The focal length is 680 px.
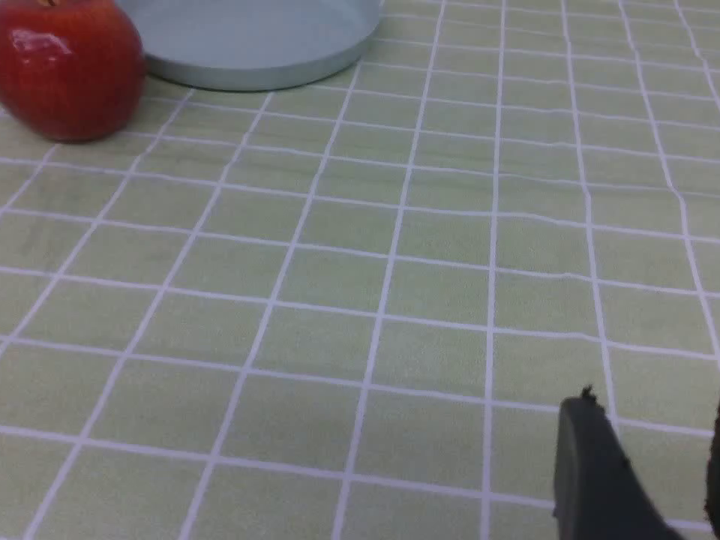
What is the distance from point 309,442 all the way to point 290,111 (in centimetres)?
23.4

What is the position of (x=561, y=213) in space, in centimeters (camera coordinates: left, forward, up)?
(-10.2, 34.1, 2.9)

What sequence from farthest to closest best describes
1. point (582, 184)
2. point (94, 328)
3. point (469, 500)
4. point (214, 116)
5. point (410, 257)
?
point (214, 116)
point (582, 184)
point (410, 257)
point (94, 328)
point (469, 500)

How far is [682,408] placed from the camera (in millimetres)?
251

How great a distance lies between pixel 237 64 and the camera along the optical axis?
0.444 metres

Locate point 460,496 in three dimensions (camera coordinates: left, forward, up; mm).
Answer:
(-33, 225, -76)

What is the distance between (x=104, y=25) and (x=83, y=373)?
182mm

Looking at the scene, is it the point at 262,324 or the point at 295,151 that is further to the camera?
the point at 295,151

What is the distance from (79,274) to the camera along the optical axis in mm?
306

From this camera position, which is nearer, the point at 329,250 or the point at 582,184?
the point at 329,250

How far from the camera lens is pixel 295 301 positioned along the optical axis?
294mm

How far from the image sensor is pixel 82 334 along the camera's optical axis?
0.280 meters

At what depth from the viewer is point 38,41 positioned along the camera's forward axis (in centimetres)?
33.7

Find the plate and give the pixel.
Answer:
(251,46)

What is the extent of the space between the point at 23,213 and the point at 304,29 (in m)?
0.241

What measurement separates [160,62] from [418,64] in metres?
0.165

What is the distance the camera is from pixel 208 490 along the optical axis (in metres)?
0.228

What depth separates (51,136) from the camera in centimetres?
37.1
